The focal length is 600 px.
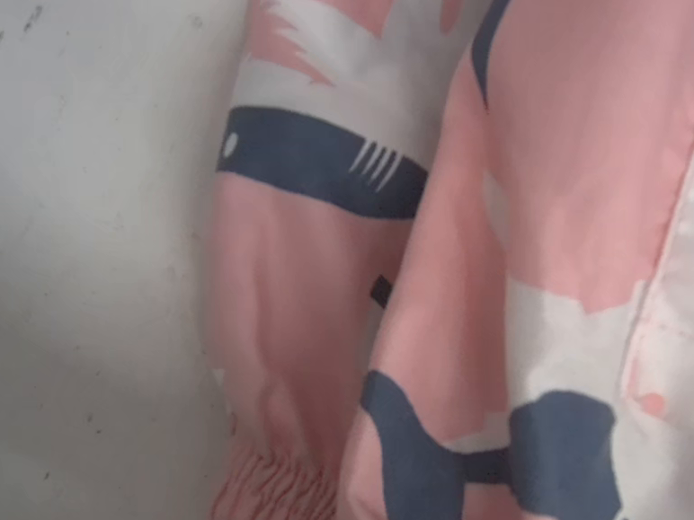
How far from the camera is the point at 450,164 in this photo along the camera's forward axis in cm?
12.1

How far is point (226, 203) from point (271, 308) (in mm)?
25

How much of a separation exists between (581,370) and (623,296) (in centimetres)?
1.5

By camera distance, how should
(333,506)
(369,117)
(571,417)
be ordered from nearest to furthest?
(571,417) < (333,506) < (369,117)

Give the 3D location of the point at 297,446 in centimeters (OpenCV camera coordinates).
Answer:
(-1.1, 4.1, 13.6)

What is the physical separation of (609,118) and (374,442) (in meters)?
0.07

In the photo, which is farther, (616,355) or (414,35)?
(414,35)

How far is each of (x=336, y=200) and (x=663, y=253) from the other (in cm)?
7.1

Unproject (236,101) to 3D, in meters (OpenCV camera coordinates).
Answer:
(-0.026, -0.034, 0.154)

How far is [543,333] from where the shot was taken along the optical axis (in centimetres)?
10.1

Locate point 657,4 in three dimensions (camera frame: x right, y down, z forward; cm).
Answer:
(5.3, -4.0, 11.4)

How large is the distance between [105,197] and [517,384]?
0.326 ft

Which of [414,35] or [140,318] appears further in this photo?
[414,35]

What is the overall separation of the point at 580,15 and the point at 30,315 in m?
0.12

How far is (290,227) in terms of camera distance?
14.6cm

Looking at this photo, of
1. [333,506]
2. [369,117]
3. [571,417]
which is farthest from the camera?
[369,117]

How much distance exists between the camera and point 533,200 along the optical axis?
0.355ft

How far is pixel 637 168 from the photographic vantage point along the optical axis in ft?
0.36

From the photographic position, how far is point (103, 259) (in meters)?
0.14

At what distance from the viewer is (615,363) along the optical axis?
105mm

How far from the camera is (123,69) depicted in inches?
5.92

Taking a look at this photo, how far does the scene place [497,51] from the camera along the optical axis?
0.401 feet

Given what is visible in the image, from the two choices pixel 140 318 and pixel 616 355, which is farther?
pixel 140 318
